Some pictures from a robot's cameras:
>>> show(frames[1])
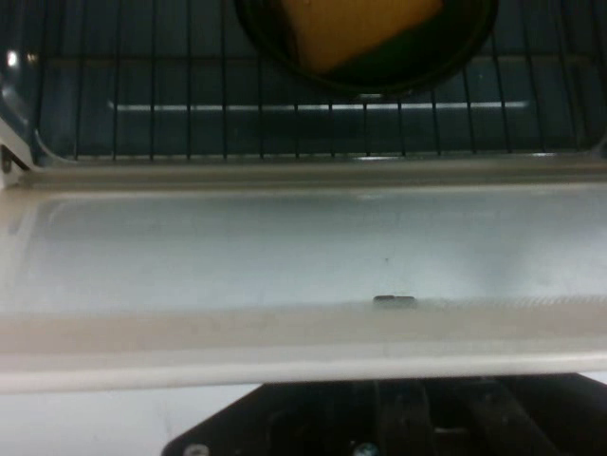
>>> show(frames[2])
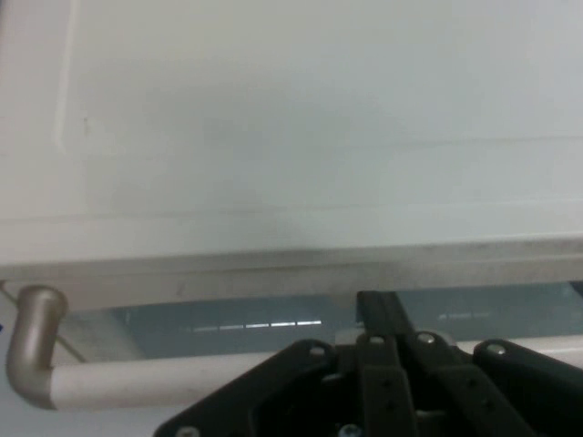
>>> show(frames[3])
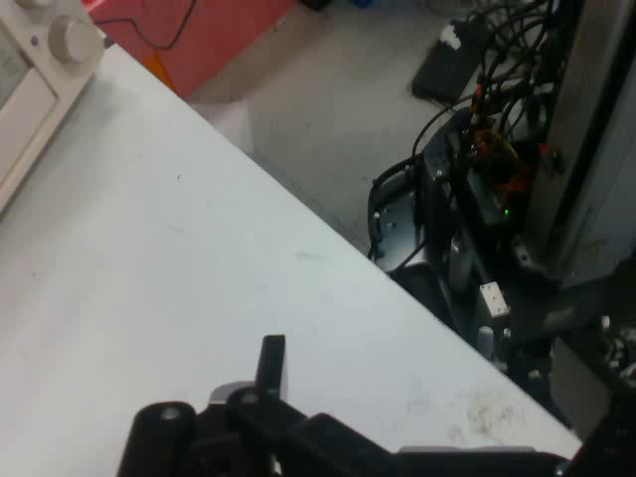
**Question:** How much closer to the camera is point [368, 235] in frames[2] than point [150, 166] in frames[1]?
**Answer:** 0.109 meters

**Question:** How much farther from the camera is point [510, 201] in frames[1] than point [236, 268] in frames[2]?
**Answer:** 0.151 meters

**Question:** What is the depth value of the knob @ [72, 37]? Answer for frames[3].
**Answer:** 0.532 meters

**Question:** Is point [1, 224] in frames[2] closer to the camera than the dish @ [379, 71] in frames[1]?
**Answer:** yes

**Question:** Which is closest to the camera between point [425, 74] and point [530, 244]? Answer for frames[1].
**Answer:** point [425, 74]

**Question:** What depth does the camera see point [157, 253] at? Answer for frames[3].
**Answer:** 0.498 meters

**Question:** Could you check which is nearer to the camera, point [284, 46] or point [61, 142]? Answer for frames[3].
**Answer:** point [61, 142]

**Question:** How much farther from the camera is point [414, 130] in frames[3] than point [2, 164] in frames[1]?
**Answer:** 0.809 meters

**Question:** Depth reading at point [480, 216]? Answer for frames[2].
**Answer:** 0.262 meters

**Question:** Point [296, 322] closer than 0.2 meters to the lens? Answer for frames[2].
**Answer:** no

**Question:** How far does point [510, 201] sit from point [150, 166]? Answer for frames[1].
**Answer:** 0.247 meters

